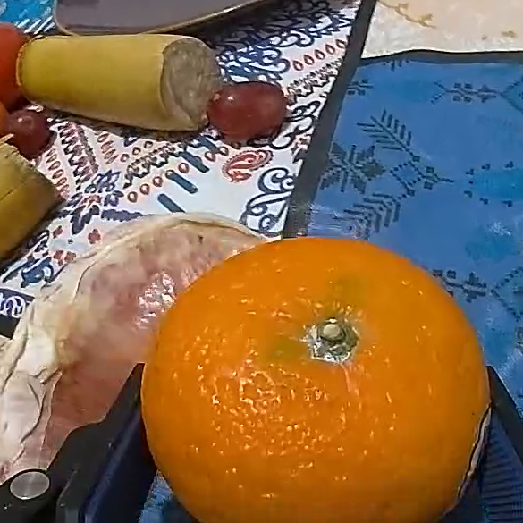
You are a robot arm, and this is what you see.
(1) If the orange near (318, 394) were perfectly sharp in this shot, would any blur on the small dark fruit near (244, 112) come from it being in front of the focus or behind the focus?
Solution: Behind the focus
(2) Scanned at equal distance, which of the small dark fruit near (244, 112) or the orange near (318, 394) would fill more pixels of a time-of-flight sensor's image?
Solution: The orange
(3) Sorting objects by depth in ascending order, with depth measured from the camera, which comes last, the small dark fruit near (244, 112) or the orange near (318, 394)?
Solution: The small dark fruit
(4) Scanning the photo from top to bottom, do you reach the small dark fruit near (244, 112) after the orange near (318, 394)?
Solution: No
